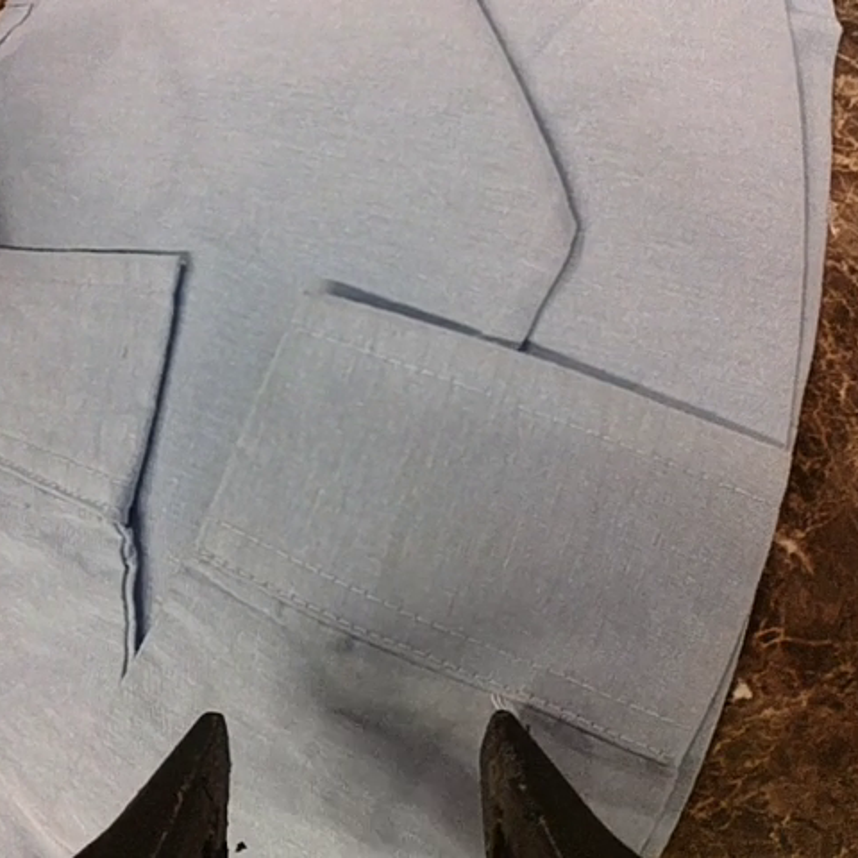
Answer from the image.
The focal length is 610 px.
### If the hand keeps moving straight where it points, how far until the fingertips are level with the cloth seen at column 281, row 433?
1. 2.3 cm 2. 4.4 cm
2

### How far must the arm move sideways so the gripper is aligned with the cloth seen at column 281, row 433?
left 1.4 cm

